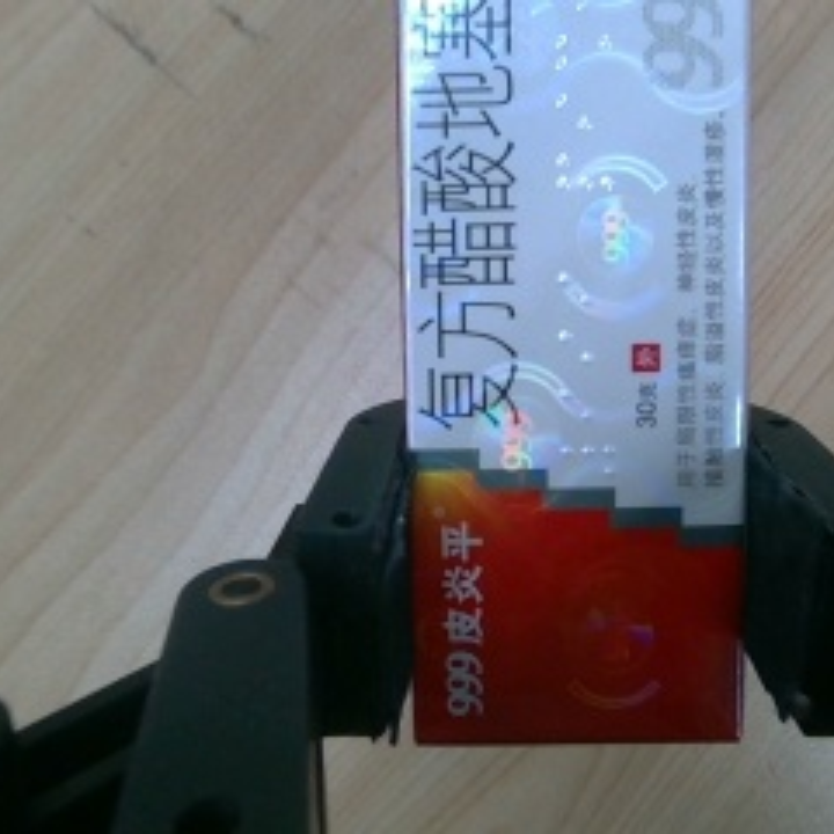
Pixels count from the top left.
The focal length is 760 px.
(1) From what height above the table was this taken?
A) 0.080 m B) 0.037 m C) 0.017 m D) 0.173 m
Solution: D
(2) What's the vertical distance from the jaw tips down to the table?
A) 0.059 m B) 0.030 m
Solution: A
